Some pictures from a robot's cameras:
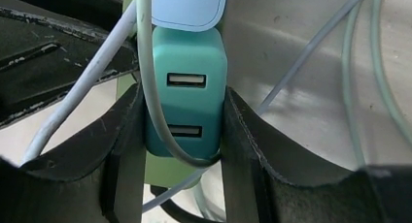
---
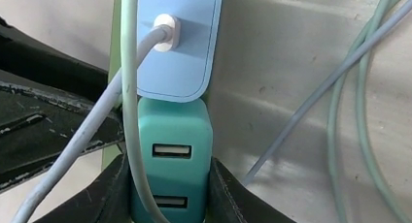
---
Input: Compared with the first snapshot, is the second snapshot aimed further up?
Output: Yes.
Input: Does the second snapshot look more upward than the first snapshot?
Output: Yes.
